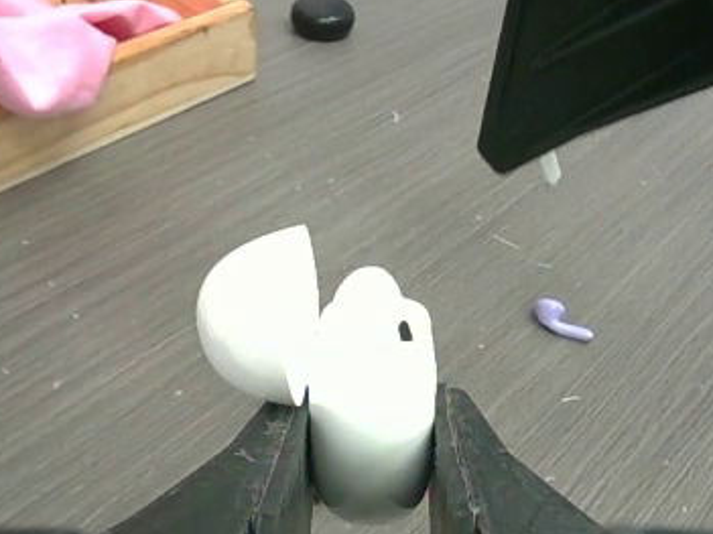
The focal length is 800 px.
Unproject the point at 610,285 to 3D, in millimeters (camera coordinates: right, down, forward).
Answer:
(141, 10, 437)

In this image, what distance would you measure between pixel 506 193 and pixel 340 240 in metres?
0.12

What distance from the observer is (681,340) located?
41.1 cm

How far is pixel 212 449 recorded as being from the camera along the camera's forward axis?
336mm

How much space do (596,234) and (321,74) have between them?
0.23m

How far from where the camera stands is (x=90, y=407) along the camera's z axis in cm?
34.6

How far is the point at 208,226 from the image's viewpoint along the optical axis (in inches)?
17.41

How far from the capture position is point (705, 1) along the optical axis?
180 mm

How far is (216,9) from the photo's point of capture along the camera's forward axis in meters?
0.51

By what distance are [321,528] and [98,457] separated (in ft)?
0.32

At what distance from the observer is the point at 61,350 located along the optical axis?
36.9cm

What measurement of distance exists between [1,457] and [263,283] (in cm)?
24.7

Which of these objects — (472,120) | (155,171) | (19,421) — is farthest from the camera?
(472,120)

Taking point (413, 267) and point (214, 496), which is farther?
point (413, 267)

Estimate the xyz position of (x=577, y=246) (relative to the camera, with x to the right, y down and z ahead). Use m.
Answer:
(0.129, -0.011, 0.461)

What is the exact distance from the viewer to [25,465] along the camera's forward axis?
0.32m

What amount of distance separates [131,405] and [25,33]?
0.648 feet

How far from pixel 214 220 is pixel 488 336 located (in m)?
0.17

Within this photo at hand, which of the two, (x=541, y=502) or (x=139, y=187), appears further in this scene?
(x=139, y=187)

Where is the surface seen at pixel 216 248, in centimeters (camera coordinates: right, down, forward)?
(-7.5, -0.9, 43.0)

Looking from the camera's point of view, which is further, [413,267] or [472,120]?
[472,120]

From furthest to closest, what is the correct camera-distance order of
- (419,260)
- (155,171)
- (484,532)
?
1. (155,171)
2. (419,260)
3. (484,532)

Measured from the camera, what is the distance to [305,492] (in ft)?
0.41
